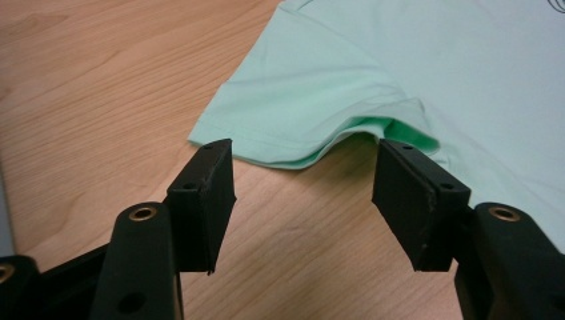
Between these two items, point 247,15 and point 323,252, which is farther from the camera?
point 247,15

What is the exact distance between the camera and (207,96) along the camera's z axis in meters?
0.169

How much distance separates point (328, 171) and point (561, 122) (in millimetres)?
139

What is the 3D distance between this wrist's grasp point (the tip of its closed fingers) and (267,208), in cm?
3.0

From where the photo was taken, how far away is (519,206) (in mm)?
133

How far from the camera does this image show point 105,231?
12.4cm

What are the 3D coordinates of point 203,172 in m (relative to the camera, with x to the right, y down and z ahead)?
(-0.021, 0.004, 0.080)

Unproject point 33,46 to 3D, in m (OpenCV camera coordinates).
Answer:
(-0.166, -0.076, 0.192)

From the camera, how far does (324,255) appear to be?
121mm

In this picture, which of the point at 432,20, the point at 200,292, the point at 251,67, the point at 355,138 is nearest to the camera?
the point at 200,292

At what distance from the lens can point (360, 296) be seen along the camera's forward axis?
112 mm

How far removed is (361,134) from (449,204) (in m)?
0.088

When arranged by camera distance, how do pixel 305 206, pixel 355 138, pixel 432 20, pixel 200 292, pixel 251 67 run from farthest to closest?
pixel 432 20
pixel 251 67
pixel 355 138
pixel 305 206
pixel 200 292

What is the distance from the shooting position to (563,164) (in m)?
0.146

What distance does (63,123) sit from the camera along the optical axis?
156 millimetres

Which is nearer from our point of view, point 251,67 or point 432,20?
point 251,67

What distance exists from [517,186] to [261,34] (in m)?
0.175

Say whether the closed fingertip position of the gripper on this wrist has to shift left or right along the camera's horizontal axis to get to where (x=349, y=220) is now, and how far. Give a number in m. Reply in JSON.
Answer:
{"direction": "right", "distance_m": 0.020}

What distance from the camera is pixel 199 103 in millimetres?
166

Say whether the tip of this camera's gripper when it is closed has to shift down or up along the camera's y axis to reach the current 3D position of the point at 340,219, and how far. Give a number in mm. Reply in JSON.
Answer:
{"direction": "down", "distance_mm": 20}

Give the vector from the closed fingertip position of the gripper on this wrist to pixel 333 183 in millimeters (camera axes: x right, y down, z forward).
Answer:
(15, 5, 27)

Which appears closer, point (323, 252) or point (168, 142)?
point (323, 252)

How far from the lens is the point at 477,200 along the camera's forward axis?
135 mm

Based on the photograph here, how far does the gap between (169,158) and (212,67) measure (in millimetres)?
70

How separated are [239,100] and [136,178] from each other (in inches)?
2.69

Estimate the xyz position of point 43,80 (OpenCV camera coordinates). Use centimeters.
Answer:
(-14.5, -4.8, 17.4)

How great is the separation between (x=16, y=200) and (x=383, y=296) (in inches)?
6.55
